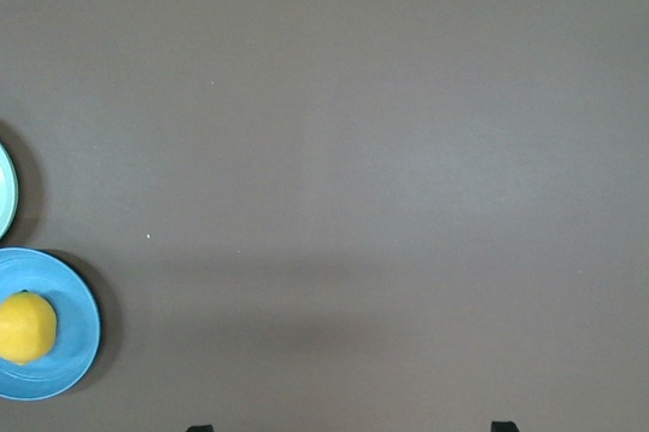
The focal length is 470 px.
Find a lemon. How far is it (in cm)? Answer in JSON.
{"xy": [24, 328], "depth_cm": 55.7}
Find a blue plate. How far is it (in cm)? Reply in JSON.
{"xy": [68, 356], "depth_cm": 60.6}
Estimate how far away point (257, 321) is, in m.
0.614
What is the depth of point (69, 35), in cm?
57.5
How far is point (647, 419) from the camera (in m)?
0.629
